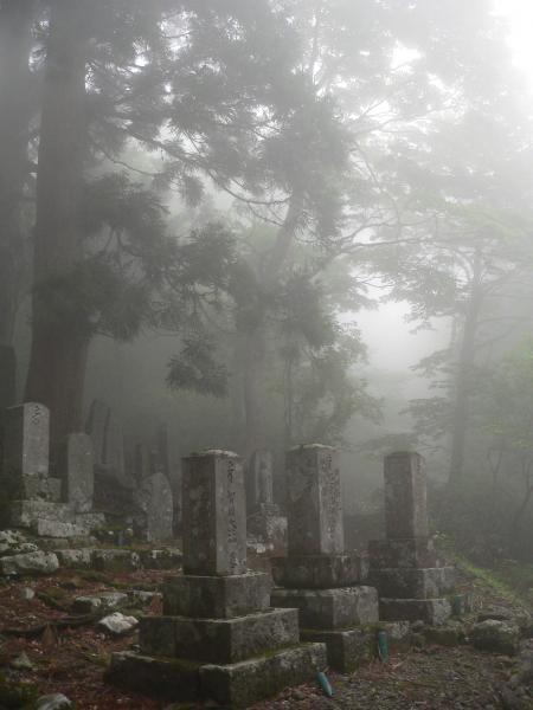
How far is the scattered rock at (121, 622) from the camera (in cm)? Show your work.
Edge pixels: (100, 619), (135, 628)
Physical span parallel to the image plane ≈ 35.6 cm
Span in pixels = √((135 − 100)² + (628 − 619)²) = 36 px
Focal length ≈ 710 px
Distance = focal length × physical span ÷ span in pixels = 710 × 35.6 ÷ 36 = 702.1 cm
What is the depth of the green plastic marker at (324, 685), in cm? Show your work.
Edge pixels: (319, 670), (330, 697)
Physical span parallel to the image plane ≈ 24.4 cm
Span in pixels = √((330 − 319)² + (697 − 670)²) = 29 px
Distance = focal length × physical span ÷ span in pixels = 710 × 24.4 ÷ 29 = 597.4 cm
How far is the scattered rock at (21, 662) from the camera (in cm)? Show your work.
Edge pixels: (10, 664), (33, 664)
Physical span parallel to the image plane ≈ 18.6 cm
Span in pixels = 33 − 10 = 23 px
Distance = focal length × physical span ÷ span in pixels = 710 × 18.6 ÷ 23 = 574.2 cm
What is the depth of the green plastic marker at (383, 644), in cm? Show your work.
Edge pixels: (381, 630), (384, 661)
Physical span parallel to the image plane ≈ 31.6 cm
Span in pixels = √((384 − 381)² + (661 − 630)²) = 31 px
Distance = focal length × physical span ÷ span in pixels = 710 × 31.6 ÷ 31 = 723.7 cm
